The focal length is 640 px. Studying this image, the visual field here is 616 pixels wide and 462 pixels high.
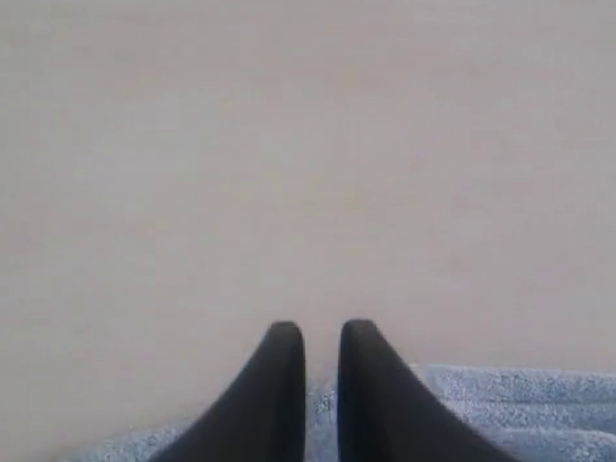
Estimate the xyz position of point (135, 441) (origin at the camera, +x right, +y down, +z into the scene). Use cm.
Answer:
(-7.1, 8.8, 27.2)

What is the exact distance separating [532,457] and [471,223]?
0.13 metres

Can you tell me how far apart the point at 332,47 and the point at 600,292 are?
8.96 inches

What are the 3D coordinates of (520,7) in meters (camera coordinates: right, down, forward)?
(0.169, -0.178, 0.511)

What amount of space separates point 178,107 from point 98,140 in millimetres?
50

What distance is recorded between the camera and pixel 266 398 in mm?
87

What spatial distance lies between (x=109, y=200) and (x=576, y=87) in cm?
34.6

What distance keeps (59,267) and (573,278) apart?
0.930 ft

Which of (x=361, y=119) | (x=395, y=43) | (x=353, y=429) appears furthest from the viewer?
(x=395, y=43)

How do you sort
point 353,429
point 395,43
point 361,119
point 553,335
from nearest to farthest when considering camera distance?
point 353,429 < point 553,335 < point 361,119 < point 395,43

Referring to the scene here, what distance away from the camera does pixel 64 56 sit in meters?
0.36

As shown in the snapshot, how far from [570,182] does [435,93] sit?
4.19 inches

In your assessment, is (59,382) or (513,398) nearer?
(59,382)

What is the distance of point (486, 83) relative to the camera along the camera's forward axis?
1.482 feet

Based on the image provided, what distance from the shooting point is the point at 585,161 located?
0.44 meters

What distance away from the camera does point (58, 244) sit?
0.31 metres

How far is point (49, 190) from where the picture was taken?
320mm

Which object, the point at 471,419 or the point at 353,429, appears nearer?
the point at 353,429

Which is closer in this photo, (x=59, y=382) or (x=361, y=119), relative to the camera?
(x=59, y=382)

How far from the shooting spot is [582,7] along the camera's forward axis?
53.5 cm

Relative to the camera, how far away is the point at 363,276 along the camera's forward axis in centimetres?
34.3

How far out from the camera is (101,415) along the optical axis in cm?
27.4

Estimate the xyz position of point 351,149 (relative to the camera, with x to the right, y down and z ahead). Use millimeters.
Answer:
(26, -49, 386)
